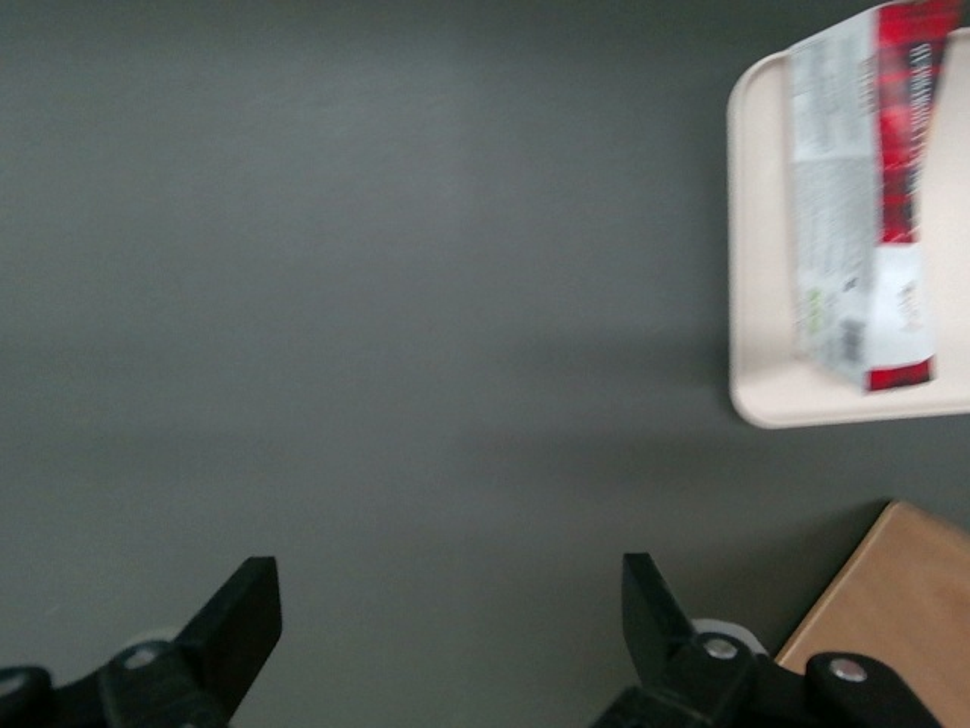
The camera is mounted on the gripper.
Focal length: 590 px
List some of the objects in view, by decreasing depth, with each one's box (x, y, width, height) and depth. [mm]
1. white plastic tray: [729, 29, 241, 399]; 451 mm
2. brown wooden board: [778, 502, 192, 224]; 416 mm
3. red and white box: [788, 0, 173, 391]; 327 mm

